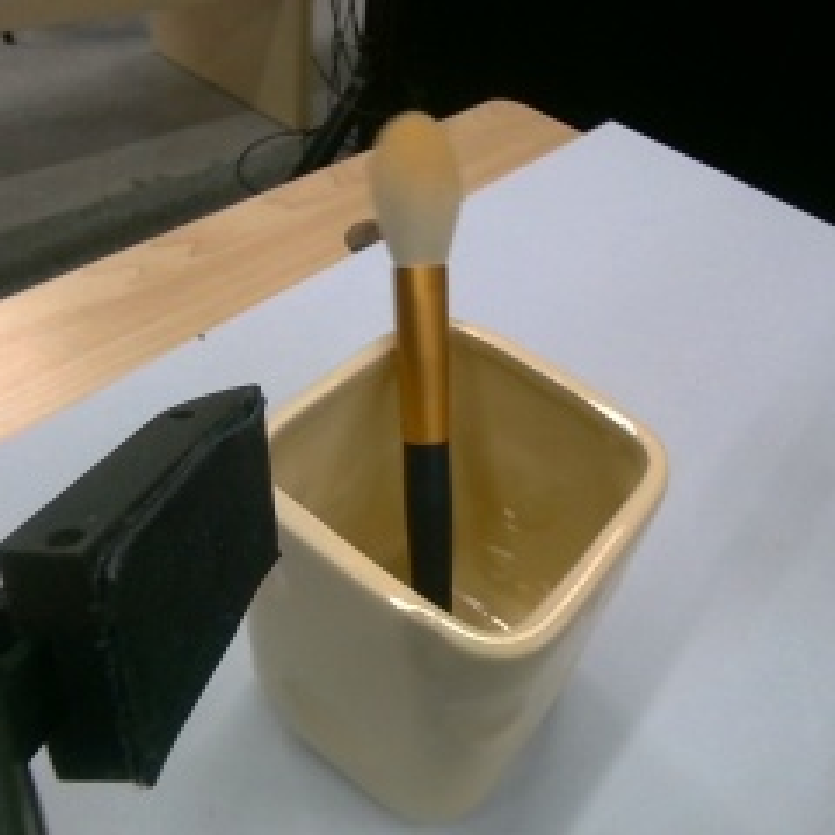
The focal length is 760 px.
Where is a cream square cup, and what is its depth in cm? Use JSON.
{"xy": [415, 687], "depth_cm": 15.8}
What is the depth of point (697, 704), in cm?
26.6
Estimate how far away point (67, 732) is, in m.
0.067
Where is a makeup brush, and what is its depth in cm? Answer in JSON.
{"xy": [415, 172], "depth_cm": 18.3}
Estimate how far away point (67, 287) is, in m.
0.380
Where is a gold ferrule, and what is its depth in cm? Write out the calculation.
Location: (419, 283)
Edges: (420, 266), (420, 443)
Size in pixels = 443 - 266 = 177 px
Real size ≈ 4.6 cm
Depth = focal length · real size / size in pixels = 760 · 4.6 / 177 = 19.8 cm
